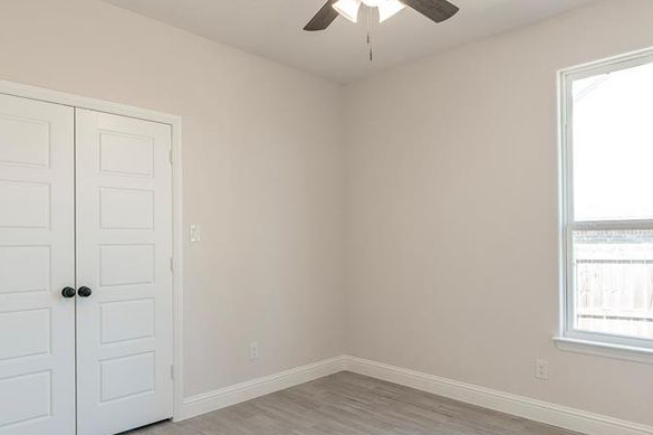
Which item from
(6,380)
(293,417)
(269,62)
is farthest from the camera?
(269,62)

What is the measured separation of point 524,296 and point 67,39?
3.59m

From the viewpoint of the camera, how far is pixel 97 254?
9.98ft

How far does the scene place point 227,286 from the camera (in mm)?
3761

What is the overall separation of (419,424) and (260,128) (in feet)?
8.90

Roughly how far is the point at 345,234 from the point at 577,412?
2.54 meters

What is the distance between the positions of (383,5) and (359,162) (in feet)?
7.74

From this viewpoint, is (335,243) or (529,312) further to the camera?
(335,243)

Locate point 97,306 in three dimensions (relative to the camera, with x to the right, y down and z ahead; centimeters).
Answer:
(-151, 59, 303)

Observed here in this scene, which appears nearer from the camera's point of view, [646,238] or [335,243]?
[646,238]

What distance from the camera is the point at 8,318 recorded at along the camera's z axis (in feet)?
8.71

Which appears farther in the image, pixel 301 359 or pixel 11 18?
pixel 301 359

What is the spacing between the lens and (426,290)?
13.3 feet

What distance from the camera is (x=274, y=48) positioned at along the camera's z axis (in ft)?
12.8

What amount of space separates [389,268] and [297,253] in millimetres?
882

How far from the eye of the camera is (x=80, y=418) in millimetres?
2918

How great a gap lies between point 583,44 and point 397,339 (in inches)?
109

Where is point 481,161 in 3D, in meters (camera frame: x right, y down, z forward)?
(1.24, -0.44, 3.72)

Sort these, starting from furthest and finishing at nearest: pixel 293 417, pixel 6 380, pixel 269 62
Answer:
1. pixel 269 62
2. pixel 293 417
3. pixel 6 380

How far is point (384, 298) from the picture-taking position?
14.4ft

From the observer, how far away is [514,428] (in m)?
3.16

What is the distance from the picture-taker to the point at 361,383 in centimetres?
422

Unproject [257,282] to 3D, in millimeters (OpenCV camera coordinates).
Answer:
(-600, 567, 3985)
